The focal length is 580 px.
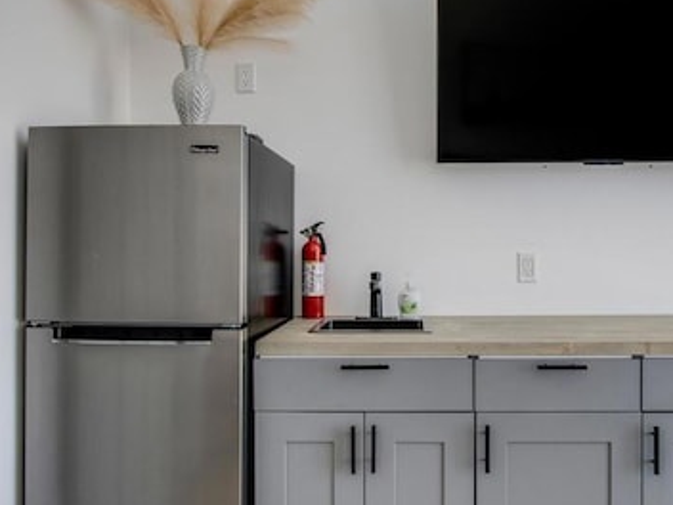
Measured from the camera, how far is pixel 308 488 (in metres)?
1.72

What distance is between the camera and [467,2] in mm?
2113

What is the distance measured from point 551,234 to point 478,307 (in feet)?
1.35

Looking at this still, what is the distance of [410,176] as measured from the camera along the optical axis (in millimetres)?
2316

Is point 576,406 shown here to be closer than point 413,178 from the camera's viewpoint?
Yes

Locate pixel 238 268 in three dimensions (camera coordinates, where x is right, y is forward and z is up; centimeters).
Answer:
(-26, 166, -5)

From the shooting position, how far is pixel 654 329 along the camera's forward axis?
1776 millimetres

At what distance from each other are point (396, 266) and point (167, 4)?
1.26 meters

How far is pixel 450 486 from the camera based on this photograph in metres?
1.67

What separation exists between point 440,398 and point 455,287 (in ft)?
2.26

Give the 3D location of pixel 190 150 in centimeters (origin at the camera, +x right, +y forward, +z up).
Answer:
(-39, 167, 28)

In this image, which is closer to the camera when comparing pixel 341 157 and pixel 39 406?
pixel 39 406

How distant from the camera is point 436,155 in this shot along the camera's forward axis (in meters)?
2.23

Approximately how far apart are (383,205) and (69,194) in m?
1.11

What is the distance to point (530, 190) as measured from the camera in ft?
7.36

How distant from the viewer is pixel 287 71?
2376mm

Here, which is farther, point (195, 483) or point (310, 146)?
point (310, 146)

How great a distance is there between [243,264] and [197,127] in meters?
0.40

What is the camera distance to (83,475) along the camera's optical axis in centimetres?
172

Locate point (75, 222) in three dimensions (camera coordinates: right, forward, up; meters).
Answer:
(-0.71, 1.71, 0.08)

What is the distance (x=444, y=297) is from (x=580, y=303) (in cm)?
54
